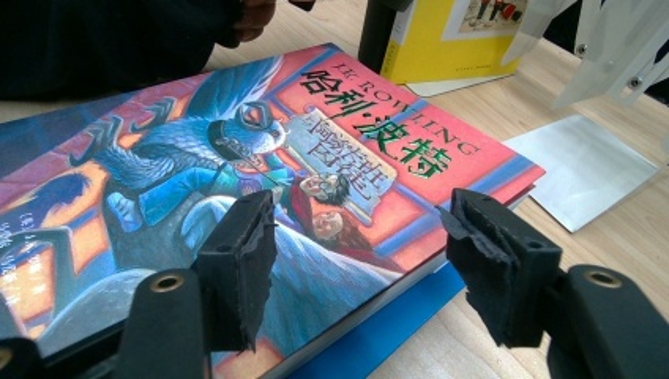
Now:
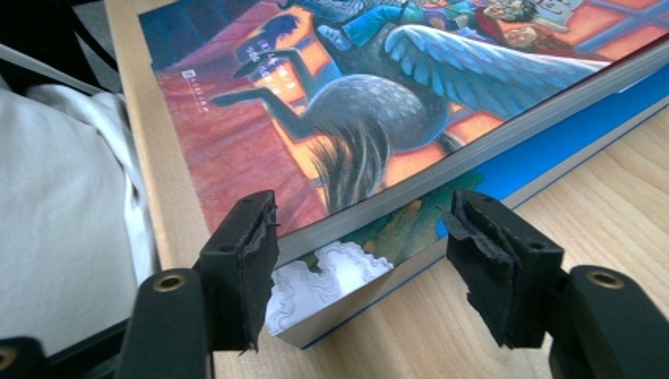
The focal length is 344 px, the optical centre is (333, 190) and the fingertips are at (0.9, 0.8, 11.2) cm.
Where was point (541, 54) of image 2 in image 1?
[342, 254]
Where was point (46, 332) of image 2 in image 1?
out of view
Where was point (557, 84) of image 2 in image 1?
[349, 302]
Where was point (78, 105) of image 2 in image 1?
out of view
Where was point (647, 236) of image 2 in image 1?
out of view
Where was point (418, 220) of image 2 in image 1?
out of view
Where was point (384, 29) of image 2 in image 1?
[188, 201]
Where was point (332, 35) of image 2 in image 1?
[122, 208]
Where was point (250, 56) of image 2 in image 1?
[0, 237]
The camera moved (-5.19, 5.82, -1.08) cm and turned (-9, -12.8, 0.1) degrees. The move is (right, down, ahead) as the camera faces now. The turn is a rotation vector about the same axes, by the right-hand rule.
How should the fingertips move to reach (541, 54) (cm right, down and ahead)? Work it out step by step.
Same point in image 1: (342, 254)
Lens distortion: small
Corrected for the turn = (342, 254) rotated by (9, 12.8, -0.1) degrees = (420, 200)
Shift in y = 200 - 54 = 146 px
Pixels from centre = 200 - 190 = 10 px
Depth = (focal length * move down - pixels from centre * move ahead) / shift = (344 * 5.82 - 10 * (-1.08)) / 146 = (2002.08 - (-10.8)) / 146 = 2012.88 / 146 = 13.8 cm
Right of the camera ~ 8.5 cm
Down from the camera ~ -5.5 cm
Offset = (right, down, depth) - fingertips = (8.5, -5.5, 13.8) - (0.9, 0.8, 11.2) = (7.6, -6.3, 2.6) cm
If I closed now, would that point be between the fingertips? no
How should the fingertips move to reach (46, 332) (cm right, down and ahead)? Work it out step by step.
Same point in image 1: out of view, so can't triangulate
Estimated depth ~ 14.7 cm
Right of the camera = (x - centre x) * depth / focal length = (46 - 333) * 14.7 / 344 = -12.3 cm
Down from the camera = (y - centre y) * depth / focal length = (332 - 190) * 14.7 / 344 = 6.1 cm
Offset = (right, down, depth) - fingertips = (-12.3, 6.1, 14.7) - (0.9, 0.8, 11.2) = (-13.2, 5.3, 3.5) cm
If I closed now, would that point be between the fingertips? no
